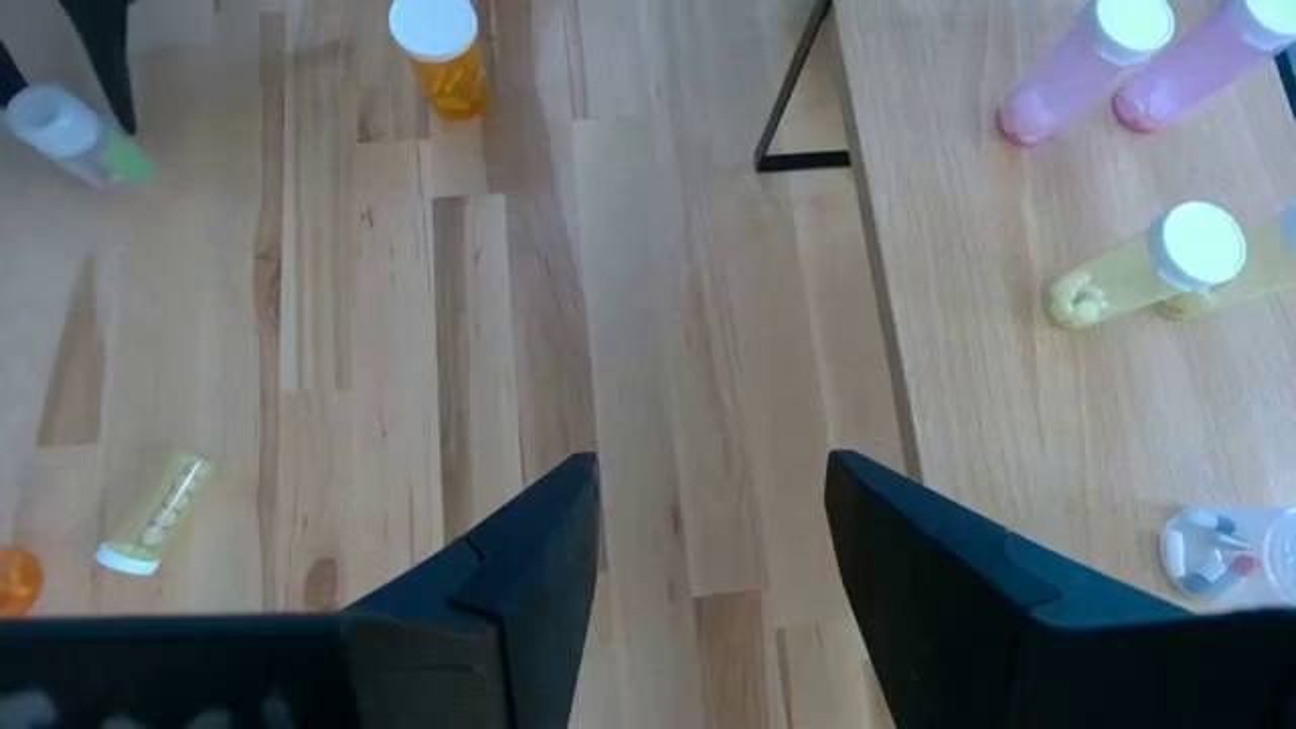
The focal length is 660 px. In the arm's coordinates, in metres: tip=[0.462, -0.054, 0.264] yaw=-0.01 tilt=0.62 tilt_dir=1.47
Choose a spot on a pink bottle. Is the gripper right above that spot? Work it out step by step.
Pink bottle: at (1122, 31)
Spot straight below the gripper: (650, 522)
Gap right in the image ≈ 0.144 m
Gap up in the image ≈ 0.150 m
Image right, in the arm's axes = (cos(yaw), sin(yaw)) = (cos(-0.01), sin(-0.01)) = (1.000, -0.010)
Image up, in the arm's axes = (-sin(yaw), cos(yaw)) = (0.010, 1.000)
Move = gap right · image right + gap up · image up = 0.144 · (1.000, -0.010) + 0.150 · (0.010, 1.000) = (0.145, 0.149) m
Goal = tip + move = (0.462, -0.054) + (0.145, 0.149) = (0.607, 0.095) m
Distance to move = √(0.145² + 0.149²) = 0.208 m
Lined up (within 0.02 m)? 0.208 ≥ 0.02, so no
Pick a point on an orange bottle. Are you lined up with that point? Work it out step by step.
Orange bottle: at (426, 39)
Spot straight below the gripper: (650, 522)
Gap right in the image ≈ -0.125 m
Gap up in the image ≈ 0.249 m
Image right, in the arm's axes = (cos(yaw), sin(yaw)) = (cos(-0.01), sin(-0.01)) = (1.000, -0.010)
Image up, in the arm's axes = (-sin(yaw), cos(yaw)) = (0.010, 1.000)
Move = gap right · image right + gap up · image up = -0.125 · (1.000, -0.010) + 0.249 · (0.010, 1.000) = (-0.123, 0.250) m
Goal = tip + move = (0.462, -0.054) + (-0.123, 0.250) = (0.339, 0.196) m
Distance to move = √((-0.123)² + 0.250²) = 0.279 m
Lined up (within 0.02 m)? 0.279 ≥ 0.02, so no
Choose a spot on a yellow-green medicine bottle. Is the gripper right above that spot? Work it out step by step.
Yellow-green medicine bottle: at (1185, 256)
Spot straight below the gripper: (650, 522)
Gap right in the image ≈ 0.151 m
Gap up in the image ≈ 0.073 m
Image right, in the arm's axes = (cos(yaw), sin(yaw)) = (cos(-0.01), sin(-0.01)) = (1.000, -0.010)
Image up, in the arm's axes = (-sin(yaw), cos(yaw)) = (0.010, 1.000)
Move = gap right · image right + gap up · image up = 0.151 · (1.000, -0.010) + 0.073 · (0.010, 1.000) = (0.152, 0.071) m
Goal = tip + move = (0.462, -0.054) + (0.152, 0.071) = (0.614, 0.017) m
Distance to move = √(0.152² + 0.071²) = 0.168 m
Lined up (within 0.02 m)? 0.168 ≥ 0.02, so no
